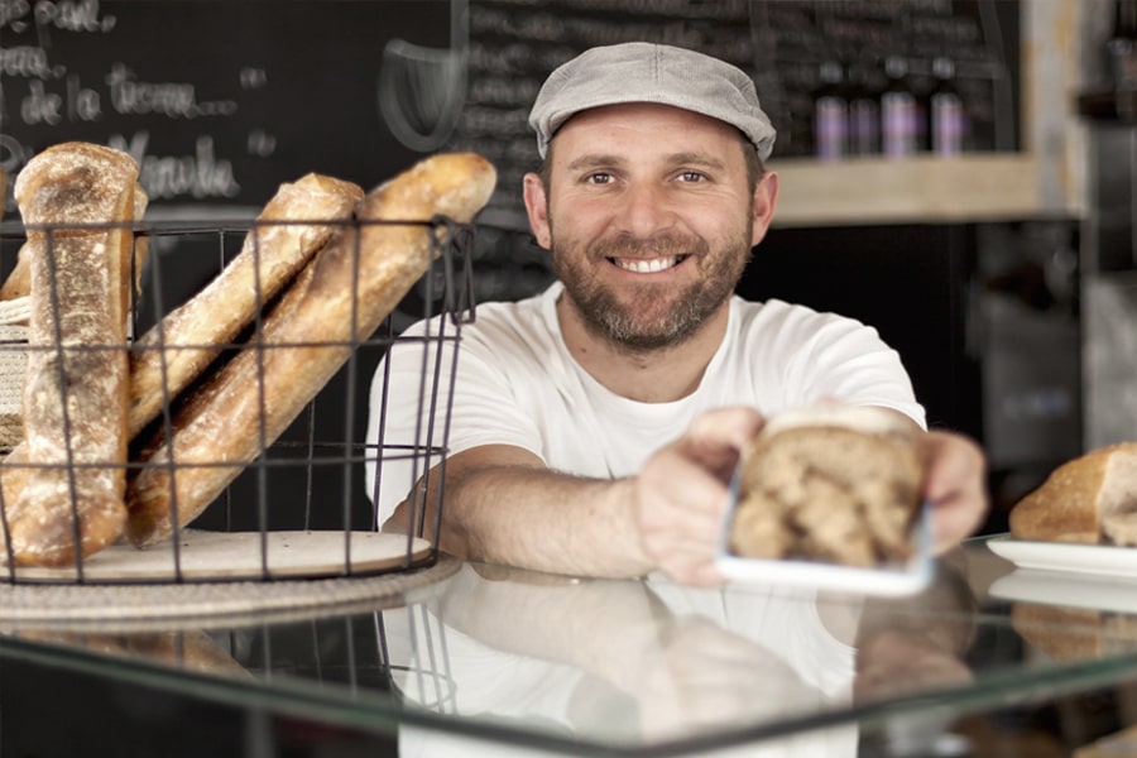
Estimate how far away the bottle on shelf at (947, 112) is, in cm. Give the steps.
Edge pixels: (947, 57), (947, 155)
Actual size ≈ 13.7 cm
Size in the image = 155 - 57 = 98 px
Focal length ≈ 2280 px
Distance from the camera = focal length · actual size / size in the image = 2280 · 13.7 / 98 = 318.7 cm
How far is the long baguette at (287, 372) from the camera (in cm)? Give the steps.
Edge pixels: (467, 152), (128, 541)
Actual size ≈ 25.0 cm
Size in the image = √((467 - 128)² + (541 - 152)²) = 516 px
Distance from the camera = focal length · actual size / size in the image = 2280 · 25.0 / 516 = 110.5 cm
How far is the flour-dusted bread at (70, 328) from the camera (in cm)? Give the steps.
Edge pixels: (78, 142), (62, 565)
Actual size ≈ 20.3 cm
Size in the image = √((78 - 62)² + (565 - 142)²) = 423 px
Distance from the camera = focal length · actual size / size in the image = 2280 · 20.3 / 423 = 109.4 cm
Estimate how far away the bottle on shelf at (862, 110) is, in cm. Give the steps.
Edge pixels: (863, 67), (863, 156)
Actual size ≈ 12.1 cm
Size in the image = 156 - 67 = 89 px
Distance from the camera = focal length · actual size / size in the image = 2280 · 12.1 / 89 = 310.0 cm
